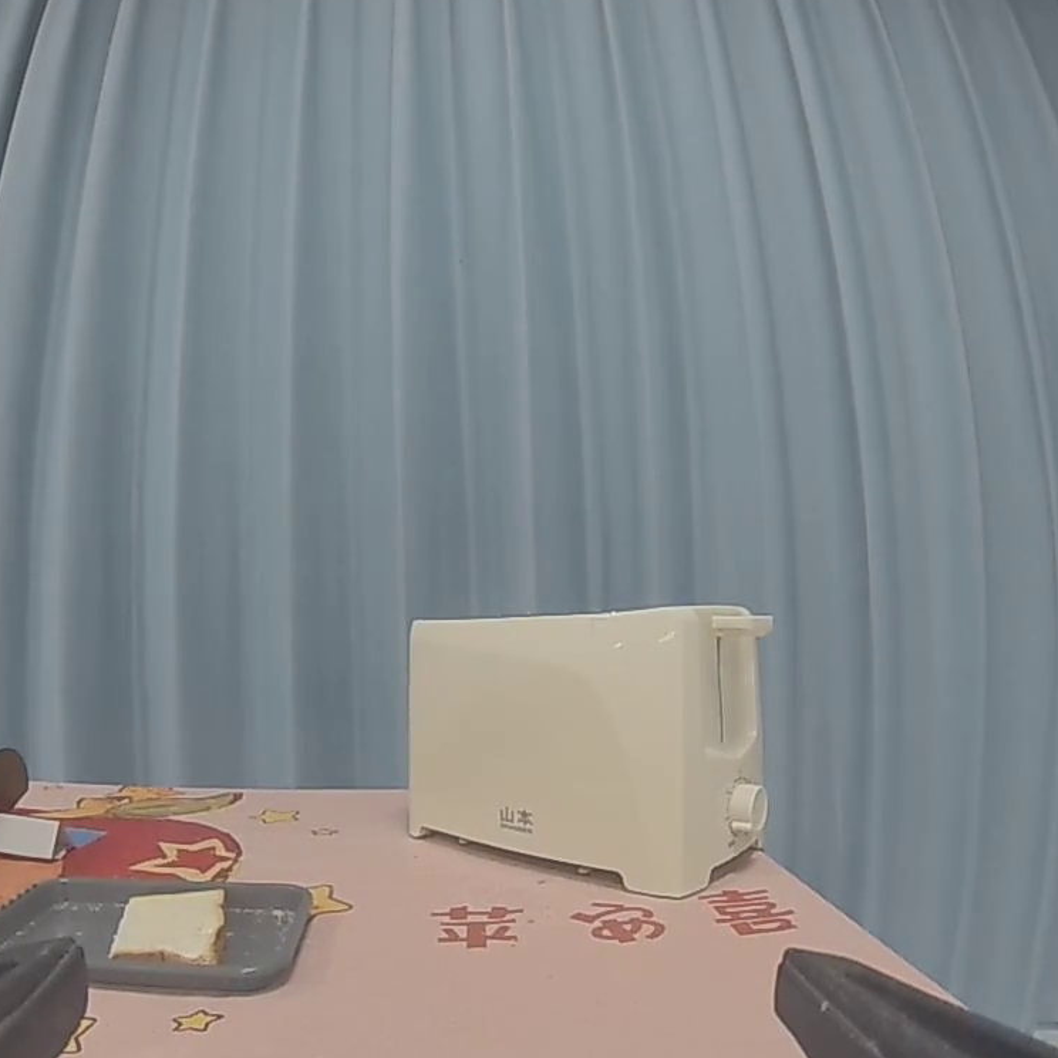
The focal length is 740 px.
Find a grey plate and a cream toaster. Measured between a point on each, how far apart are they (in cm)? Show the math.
Grey plate: at (270, 916), depth ≈ 36.4 cm
Cream toaster: at (583, 743), depth ≈ 42.2 cm
Gap across the image ≈ 19.0 cm
Depth gap = 42.2 − 36.4 = 5.8 cm
Straight-line distance = √(gap across the image² + depth gap²) = √(19.0² + 5.8²) = 19.9 cm
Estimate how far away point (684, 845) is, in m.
0.383
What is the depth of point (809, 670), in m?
1.166
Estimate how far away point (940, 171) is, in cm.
118.6
